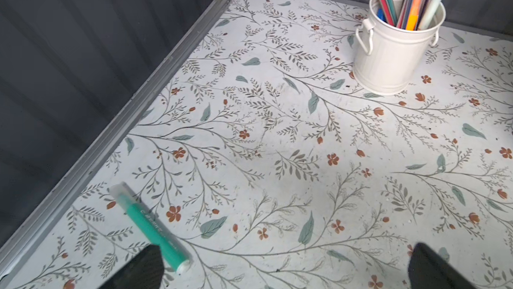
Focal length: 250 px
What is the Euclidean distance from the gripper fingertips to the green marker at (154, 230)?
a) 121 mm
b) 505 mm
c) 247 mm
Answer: c
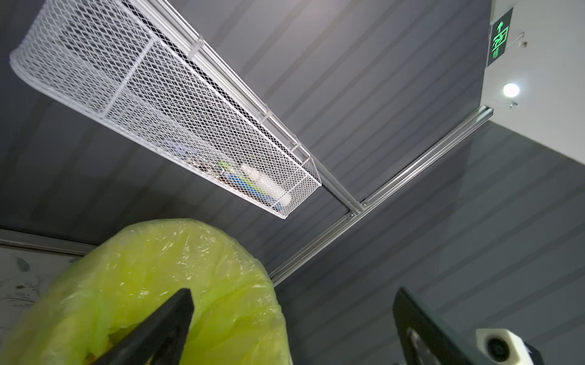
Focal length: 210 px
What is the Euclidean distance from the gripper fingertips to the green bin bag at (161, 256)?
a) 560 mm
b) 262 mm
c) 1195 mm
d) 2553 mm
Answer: b
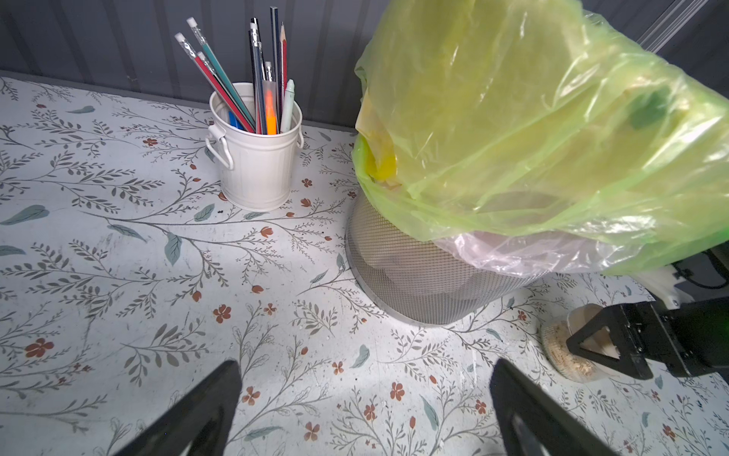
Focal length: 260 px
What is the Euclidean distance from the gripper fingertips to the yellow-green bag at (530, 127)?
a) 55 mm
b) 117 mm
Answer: b
